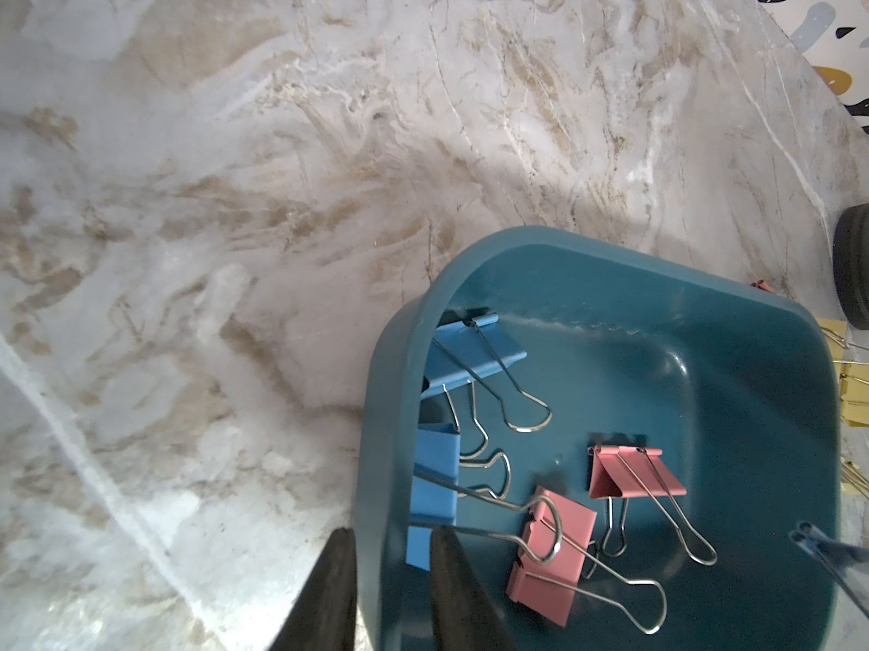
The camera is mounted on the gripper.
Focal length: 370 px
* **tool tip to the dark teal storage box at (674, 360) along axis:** 0.133 meters
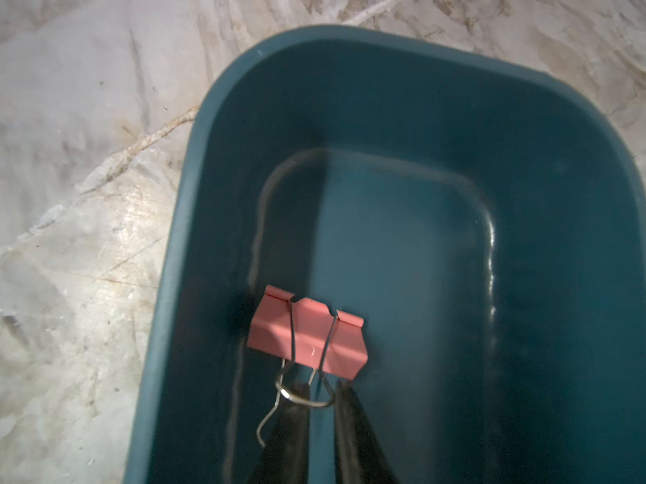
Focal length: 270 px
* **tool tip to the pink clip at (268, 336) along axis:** 0.027 meters
